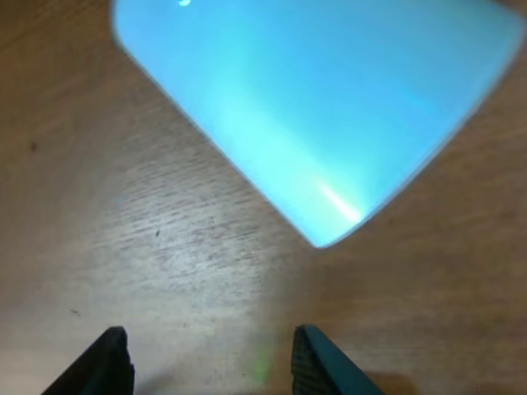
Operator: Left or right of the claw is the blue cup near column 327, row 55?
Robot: right
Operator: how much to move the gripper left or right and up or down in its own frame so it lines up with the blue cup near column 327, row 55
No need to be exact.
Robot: right by 1 in / up by 2 in
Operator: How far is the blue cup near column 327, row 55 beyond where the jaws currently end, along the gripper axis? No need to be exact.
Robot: 1 in
